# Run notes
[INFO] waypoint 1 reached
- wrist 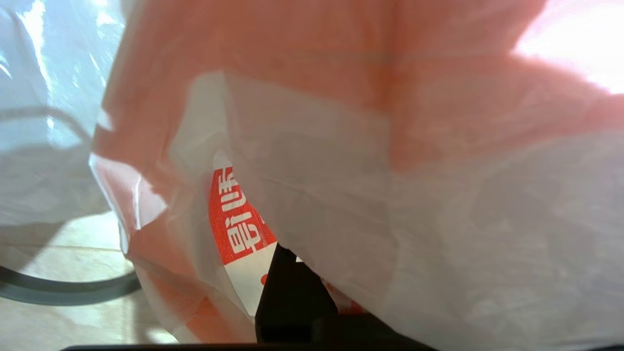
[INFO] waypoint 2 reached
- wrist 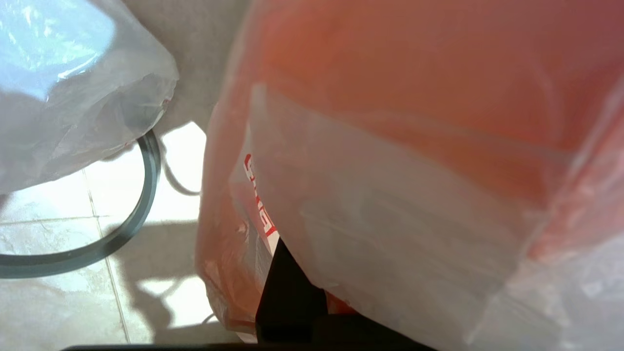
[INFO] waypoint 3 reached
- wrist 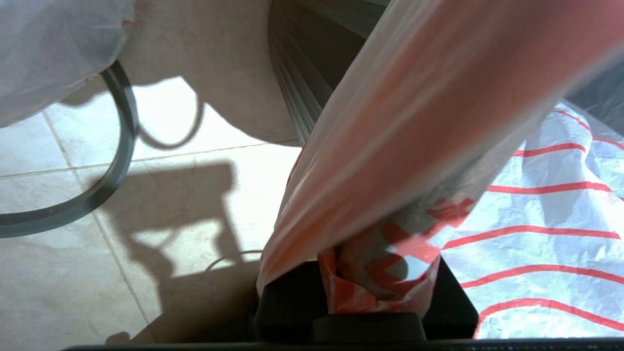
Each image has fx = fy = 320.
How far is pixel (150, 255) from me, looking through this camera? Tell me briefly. Looks like 42.2 centimetres.
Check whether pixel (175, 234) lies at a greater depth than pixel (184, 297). No.
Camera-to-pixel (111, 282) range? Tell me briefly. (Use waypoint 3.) Close to 43.0 centimetres.
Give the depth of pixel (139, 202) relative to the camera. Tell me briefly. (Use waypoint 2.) Around 36.5 centimetres.
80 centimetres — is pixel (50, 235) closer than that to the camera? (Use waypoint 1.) Yes.
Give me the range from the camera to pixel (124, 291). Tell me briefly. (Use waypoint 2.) 40.4 centimetres from the camera.
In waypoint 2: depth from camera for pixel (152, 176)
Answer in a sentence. It's roughly 35.8 centimetres from the lens.
